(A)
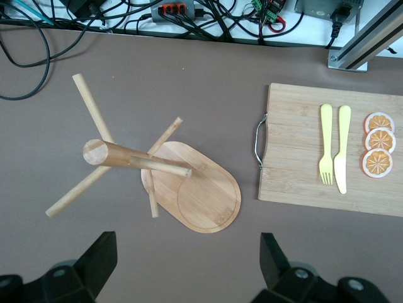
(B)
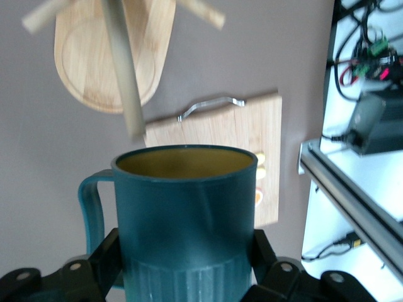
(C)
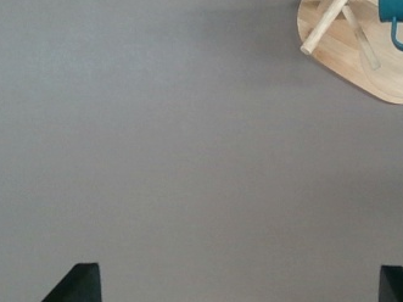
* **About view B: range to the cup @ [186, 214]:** 10.4 centimeters
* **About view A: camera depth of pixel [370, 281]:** 47.4 centimeters
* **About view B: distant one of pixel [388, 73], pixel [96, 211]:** pixel [388, 73]
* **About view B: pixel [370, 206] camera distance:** 36.3 centimeters
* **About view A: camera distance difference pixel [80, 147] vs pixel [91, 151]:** 29.8 centimeters
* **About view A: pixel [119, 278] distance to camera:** 49.4 centimeters
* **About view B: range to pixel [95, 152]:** 41.0 centimeters
